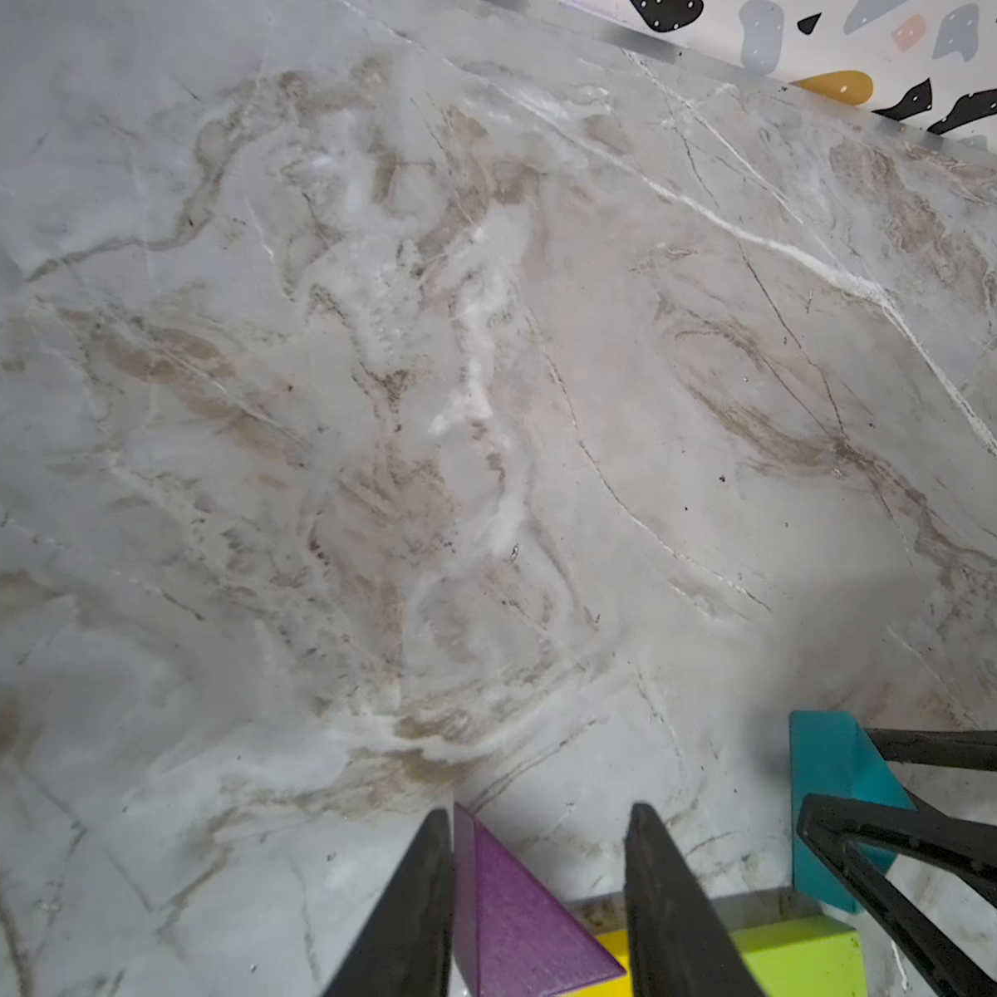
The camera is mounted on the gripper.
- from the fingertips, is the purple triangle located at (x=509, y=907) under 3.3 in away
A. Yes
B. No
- A. Yes
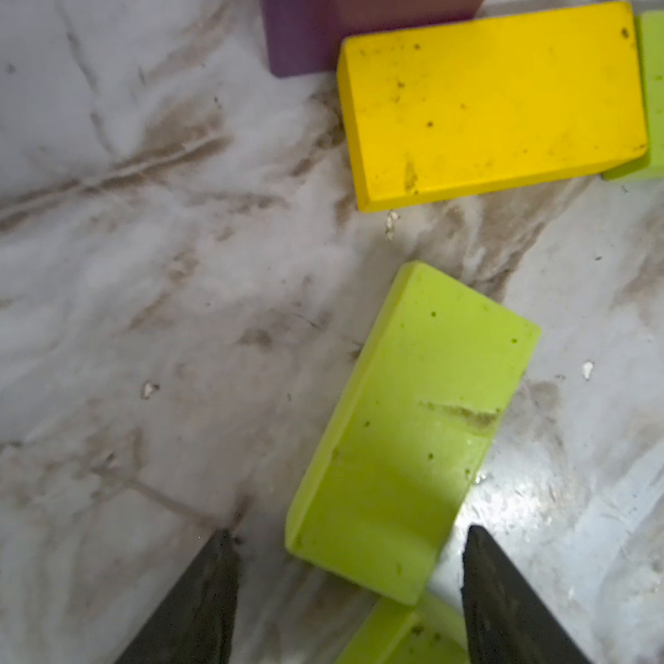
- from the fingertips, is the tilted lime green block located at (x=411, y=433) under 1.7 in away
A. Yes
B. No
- A. Yes
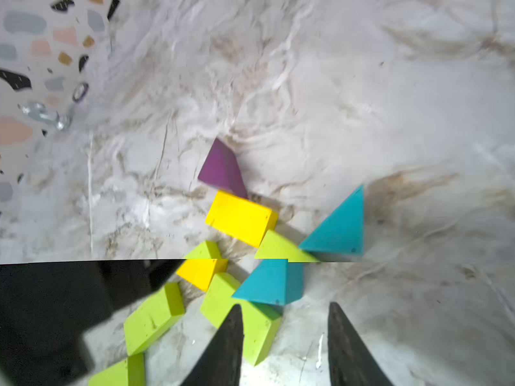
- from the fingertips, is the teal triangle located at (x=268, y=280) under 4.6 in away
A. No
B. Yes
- B. Yes
